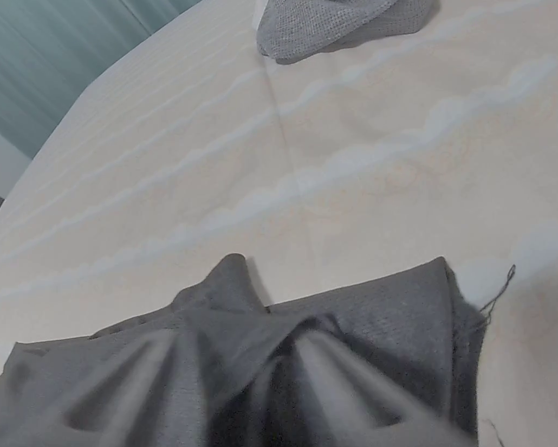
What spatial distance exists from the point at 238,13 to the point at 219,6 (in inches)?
9.56

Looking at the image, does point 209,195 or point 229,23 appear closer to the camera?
point 209,195

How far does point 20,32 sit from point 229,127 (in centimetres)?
195.4

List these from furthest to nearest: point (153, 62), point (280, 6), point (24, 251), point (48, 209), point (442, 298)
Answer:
point (153, 62) > point (48, 209) > point (24, 251) > point (280, 6) > point (442, 298)

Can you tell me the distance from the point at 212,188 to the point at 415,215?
12.3 cm

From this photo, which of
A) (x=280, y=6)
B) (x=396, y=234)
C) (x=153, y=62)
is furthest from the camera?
(x=153, y=62)

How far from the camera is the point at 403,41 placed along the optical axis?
0.569 feet

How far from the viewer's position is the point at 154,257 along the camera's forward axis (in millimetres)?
171

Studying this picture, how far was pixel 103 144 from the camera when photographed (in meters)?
0.356

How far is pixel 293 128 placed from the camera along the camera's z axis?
6.95 inches

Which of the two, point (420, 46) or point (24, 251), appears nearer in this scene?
point (420, 46)

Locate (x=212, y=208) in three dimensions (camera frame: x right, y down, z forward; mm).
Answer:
(-41, -9, 172)

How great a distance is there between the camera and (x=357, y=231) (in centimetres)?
12.3

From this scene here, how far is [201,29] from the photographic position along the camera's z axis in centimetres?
49.6

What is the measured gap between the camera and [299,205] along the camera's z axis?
0.472 feet

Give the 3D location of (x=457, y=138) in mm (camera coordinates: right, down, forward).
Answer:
(86, -37, 121)

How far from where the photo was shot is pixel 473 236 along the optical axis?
100 mm

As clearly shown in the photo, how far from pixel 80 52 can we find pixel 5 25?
0.559 metres

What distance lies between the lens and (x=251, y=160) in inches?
7.02

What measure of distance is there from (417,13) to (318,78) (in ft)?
0.298

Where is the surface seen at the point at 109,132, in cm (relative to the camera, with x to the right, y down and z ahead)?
(-26.9, -14.2, 37.9)

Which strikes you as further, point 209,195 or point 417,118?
point 209,195

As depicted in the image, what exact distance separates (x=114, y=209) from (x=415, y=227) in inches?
9.42
